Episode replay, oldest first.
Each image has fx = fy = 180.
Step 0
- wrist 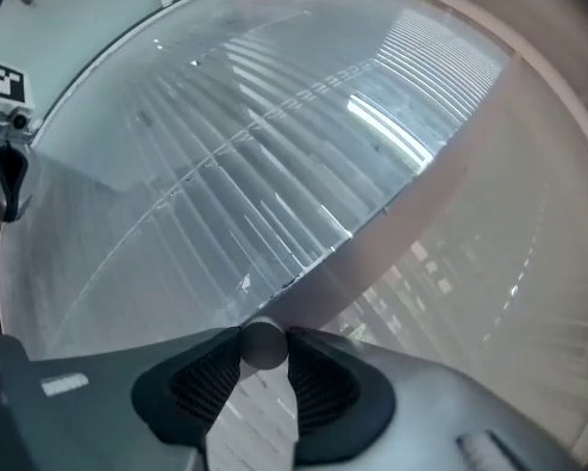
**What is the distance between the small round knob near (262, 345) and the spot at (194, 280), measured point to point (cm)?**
7.8

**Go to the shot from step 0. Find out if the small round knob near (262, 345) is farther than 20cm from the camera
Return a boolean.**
False

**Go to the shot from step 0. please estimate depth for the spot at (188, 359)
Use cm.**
5.3

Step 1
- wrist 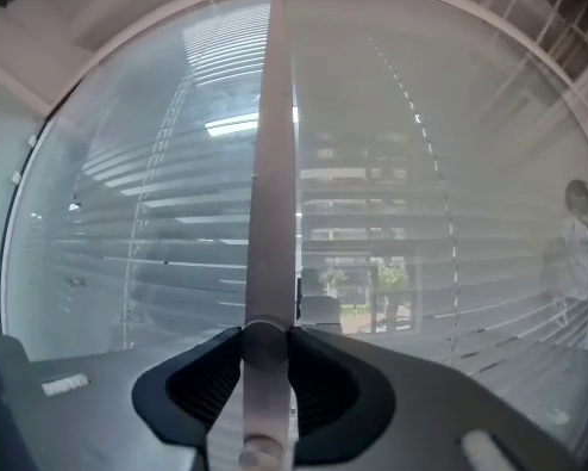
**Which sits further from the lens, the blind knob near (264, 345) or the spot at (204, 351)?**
blind knob near (264, 345)

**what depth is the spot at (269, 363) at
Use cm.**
9.5

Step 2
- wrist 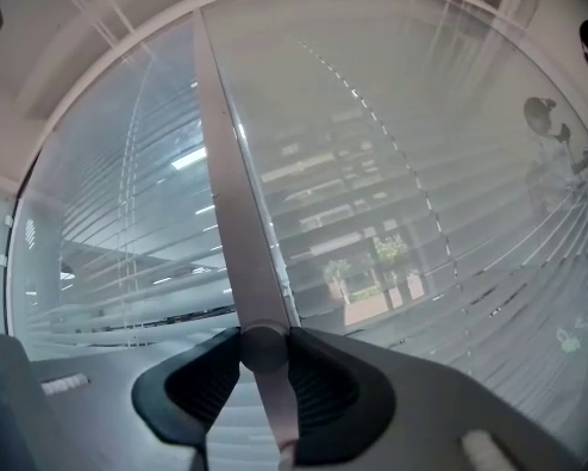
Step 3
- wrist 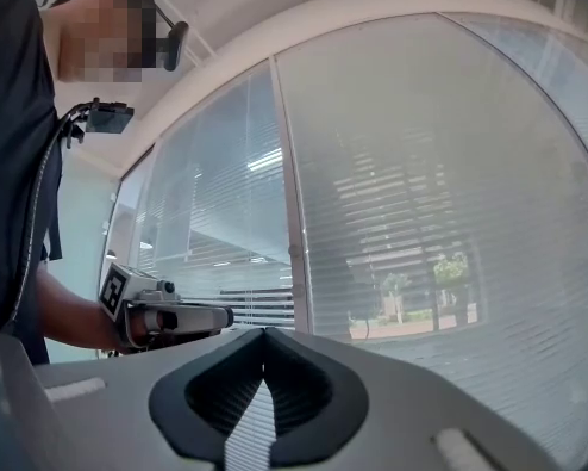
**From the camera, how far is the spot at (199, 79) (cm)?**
118.1

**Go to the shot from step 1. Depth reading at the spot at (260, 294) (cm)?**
10.4

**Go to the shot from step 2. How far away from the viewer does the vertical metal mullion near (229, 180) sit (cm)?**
13.4

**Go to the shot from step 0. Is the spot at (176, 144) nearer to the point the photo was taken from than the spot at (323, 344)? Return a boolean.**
False

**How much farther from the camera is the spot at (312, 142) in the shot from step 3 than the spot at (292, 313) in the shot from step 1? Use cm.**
43.5

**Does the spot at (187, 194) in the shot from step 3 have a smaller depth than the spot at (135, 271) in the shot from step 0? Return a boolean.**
False

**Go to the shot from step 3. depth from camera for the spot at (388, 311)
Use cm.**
34.3

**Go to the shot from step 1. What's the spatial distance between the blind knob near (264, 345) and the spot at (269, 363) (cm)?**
1.2

